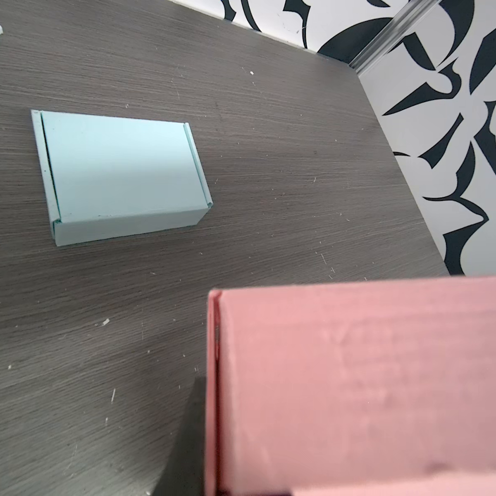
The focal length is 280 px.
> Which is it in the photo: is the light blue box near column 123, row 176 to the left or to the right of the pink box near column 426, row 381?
left
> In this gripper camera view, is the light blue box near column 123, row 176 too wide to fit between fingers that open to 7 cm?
Yes
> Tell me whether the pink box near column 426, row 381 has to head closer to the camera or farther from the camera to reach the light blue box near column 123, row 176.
farther
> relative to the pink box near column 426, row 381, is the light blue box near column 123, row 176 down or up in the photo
up
